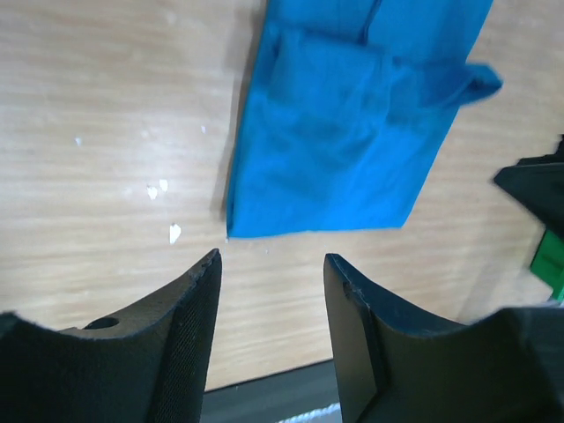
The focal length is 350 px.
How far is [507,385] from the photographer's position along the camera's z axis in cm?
3.7

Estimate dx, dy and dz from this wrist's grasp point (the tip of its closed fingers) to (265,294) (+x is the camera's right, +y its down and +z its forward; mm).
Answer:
(-15, 67, 214)

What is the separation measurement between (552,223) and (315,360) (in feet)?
1.11

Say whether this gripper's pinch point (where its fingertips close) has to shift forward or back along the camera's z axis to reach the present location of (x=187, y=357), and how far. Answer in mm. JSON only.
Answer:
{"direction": "back", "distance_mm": 62}

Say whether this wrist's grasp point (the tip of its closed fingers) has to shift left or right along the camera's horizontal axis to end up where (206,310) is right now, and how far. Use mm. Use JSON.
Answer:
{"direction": "left", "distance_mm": 21}

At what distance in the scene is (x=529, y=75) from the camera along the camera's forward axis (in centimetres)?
36.0

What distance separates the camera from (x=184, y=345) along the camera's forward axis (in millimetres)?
85

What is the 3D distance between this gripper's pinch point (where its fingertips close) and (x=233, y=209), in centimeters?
12.8

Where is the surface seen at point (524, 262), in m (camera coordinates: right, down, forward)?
(0.406, 0.082, 0.575)

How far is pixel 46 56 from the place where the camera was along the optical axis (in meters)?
0.20

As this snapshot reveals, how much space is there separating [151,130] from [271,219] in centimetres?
11.3

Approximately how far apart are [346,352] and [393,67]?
24.2 cm

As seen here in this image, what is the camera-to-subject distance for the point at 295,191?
28.3cm

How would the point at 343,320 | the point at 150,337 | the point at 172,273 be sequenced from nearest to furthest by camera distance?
the point at 150,337 → the point at 343,320 → the point at 172,273

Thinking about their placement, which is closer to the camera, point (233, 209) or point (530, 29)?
point (233, 209)

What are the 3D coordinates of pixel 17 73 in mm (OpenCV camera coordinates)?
(-150, -79, 193)

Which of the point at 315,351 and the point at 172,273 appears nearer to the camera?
the point at 172,273

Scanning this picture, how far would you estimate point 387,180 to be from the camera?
33.6 centimetres

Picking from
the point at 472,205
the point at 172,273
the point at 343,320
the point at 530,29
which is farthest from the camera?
the point at 472,205

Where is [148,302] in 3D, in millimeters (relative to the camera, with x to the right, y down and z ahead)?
(-35, 23, 89)

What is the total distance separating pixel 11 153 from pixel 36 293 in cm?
11.2

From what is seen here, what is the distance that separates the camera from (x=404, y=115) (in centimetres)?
30.6

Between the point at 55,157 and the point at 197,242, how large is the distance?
123 millimetres

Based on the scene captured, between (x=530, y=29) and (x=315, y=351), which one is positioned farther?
(x=315, y=351)

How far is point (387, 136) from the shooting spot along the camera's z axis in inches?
12.18

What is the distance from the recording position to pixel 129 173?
24.6cm

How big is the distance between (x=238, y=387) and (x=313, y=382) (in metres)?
0.12
